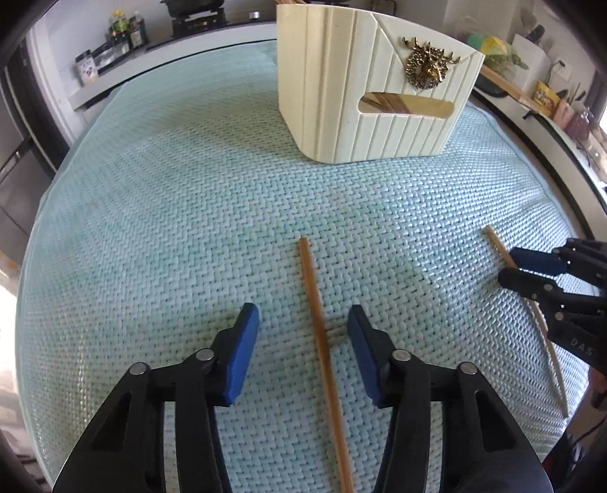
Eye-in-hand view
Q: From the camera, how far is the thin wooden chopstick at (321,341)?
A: ~11.5 centimeters
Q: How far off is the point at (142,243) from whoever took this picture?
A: ~14.3 centimeters
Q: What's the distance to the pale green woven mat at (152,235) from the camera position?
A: ~14.6 centimeters
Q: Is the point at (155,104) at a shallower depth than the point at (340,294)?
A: no
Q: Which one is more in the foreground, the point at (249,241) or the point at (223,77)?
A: the point at (249,241)
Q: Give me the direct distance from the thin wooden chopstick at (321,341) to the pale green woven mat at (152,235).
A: ~13.6 centimeters
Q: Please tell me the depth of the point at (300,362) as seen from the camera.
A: ~11.1 centimeters
